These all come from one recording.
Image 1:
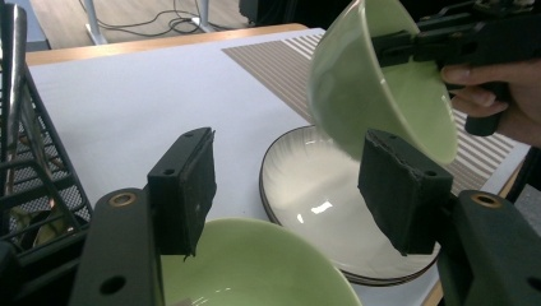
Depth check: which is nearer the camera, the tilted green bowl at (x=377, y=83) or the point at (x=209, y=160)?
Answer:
the point at (x=209, y=160)
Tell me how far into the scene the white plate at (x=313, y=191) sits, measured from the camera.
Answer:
about 29.1 cm
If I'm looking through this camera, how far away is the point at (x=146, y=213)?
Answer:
about 6.6 cm
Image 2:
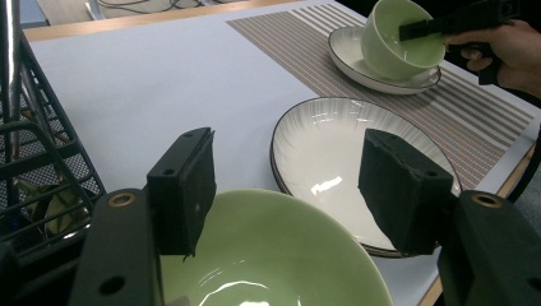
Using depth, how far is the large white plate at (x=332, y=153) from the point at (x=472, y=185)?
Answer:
about 17.1 cm
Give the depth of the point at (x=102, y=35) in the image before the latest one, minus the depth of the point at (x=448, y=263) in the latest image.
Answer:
162.2 cm
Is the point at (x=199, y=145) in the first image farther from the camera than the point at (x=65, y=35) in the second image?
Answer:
no
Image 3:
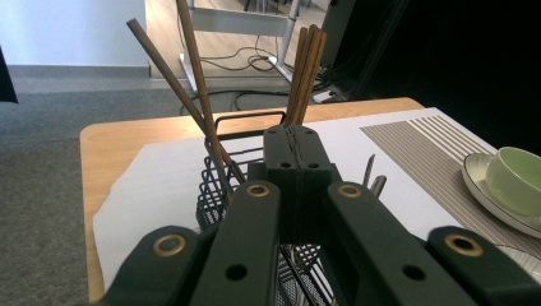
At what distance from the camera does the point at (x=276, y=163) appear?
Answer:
about 9.0 cm
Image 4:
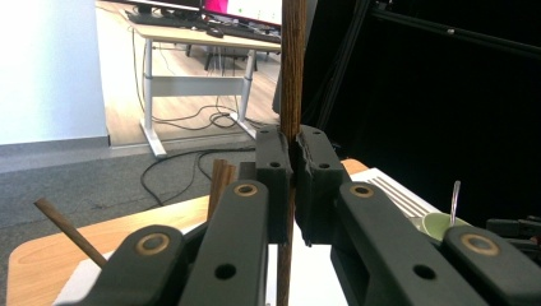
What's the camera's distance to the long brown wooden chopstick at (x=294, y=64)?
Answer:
about 9.6 cm
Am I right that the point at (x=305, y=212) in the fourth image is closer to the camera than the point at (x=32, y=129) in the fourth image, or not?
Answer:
yes
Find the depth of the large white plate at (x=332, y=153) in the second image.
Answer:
about 29.7 cm
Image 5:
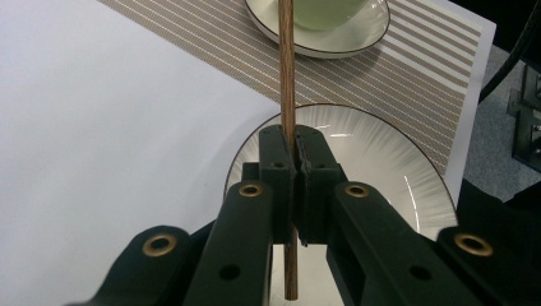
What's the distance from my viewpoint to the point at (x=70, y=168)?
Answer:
about 22.3 cm
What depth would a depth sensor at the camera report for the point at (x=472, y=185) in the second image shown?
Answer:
about 31.6 cm
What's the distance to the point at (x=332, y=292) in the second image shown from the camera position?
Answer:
about 17.0 cm
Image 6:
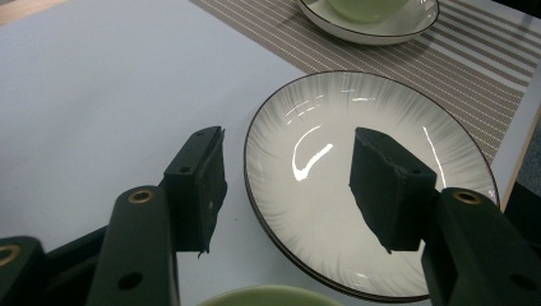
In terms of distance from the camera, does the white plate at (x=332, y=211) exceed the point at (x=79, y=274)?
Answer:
yes
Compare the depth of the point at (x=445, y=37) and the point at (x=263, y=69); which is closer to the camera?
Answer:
the point at (x=263, y=69)
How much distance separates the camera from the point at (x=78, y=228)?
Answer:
about 19.7 cm
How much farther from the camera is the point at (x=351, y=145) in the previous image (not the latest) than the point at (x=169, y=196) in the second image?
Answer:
18.0 cm
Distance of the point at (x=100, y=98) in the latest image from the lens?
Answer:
about 26.2 cm
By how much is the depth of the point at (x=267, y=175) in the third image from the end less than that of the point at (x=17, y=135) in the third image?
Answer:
106.3 cm
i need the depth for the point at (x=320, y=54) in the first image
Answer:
about 17.0 cm
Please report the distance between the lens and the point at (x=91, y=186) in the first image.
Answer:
about 26.0 cm
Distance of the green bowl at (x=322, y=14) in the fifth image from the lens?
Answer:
about 28.8 cm
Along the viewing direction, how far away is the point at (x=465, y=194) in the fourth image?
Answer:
about 126.1 cm
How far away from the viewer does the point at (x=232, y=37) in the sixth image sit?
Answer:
about 32.3 cm
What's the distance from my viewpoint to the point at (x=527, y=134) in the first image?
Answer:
about 23.5 cm
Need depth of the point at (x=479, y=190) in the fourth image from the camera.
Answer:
about 120.8 cm
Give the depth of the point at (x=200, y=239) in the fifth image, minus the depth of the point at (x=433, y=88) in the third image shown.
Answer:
-143.0 cm
